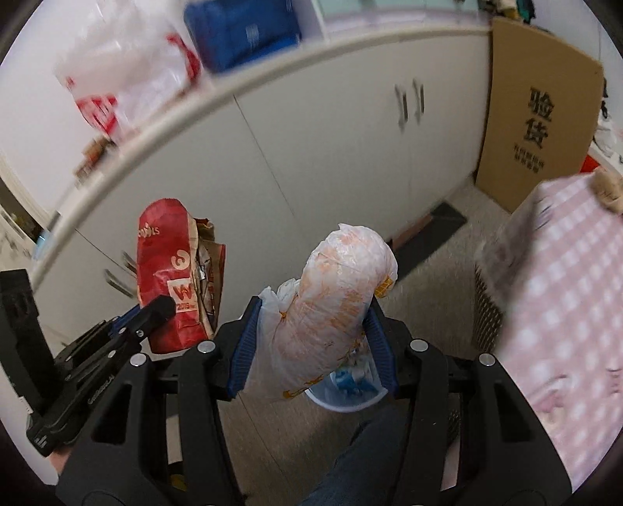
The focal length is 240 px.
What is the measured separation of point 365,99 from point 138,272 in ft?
1.649

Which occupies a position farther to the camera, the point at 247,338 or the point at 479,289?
the point at 479,289

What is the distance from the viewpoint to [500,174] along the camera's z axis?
0.794 meters

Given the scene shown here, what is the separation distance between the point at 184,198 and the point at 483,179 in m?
1.187

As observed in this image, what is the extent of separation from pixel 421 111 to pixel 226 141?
506 mm

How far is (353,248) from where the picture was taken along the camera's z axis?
0.107 m

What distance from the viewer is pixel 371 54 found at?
370mm

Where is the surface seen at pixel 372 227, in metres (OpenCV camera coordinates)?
(0.193, -0.041, 0.769)

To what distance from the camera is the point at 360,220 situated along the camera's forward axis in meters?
0.708

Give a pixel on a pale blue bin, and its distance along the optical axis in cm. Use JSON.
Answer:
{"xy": [343, 393], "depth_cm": 64.3}

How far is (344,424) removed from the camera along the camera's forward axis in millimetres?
612

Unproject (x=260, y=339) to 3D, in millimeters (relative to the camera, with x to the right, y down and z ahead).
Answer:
(-25, 48, 107)

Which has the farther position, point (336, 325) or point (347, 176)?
point (347, 176)

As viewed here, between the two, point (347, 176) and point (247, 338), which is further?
point (347, 176)

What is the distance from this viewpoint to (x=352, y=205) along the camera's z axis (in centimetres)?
64.4

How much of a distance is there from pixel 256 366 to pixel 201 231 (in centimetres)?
12.6

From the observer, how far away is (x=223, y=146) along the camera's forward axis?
368 mm

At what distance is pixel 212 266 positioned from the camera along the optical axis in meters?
0.186
